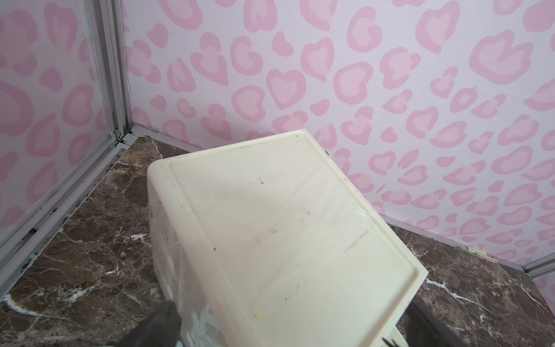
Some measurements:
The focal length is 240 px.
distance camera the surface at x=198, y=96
about 466 mm
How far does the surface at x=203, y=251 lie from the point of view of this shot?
about 163 mm
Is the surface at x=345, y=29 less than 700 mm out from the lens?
yes
